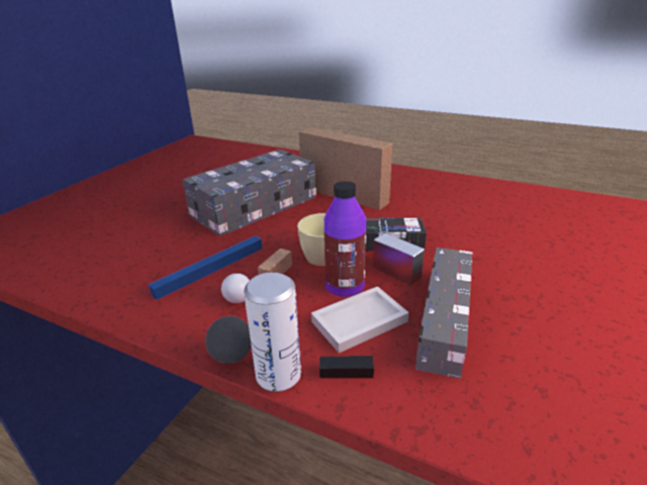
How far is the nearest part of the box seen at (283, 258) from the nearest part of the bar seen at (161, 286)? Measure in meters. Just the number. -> 0.06
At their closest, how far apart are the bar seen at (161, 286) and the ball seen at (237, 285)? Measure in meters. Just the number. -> 0.07
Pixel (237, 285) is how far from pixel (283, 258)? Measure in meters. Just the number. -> 0.10
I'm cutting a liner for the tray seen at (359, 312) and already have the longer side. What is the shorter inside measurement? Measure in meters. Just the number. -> 0.05
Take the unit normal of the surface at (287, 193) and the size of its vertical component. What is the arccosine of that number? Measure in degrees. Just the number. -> 90
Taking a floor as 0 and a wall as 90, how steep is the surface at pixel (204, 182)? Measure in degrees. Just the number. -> 0
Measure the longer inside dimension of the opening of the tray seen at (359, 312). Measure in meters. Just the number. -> 0.10
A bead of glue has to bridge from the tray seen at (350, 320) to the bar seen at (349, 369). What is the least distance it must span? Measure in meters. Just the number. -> 0.02
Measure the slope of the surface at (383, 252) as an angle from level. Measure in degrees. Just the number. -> 90
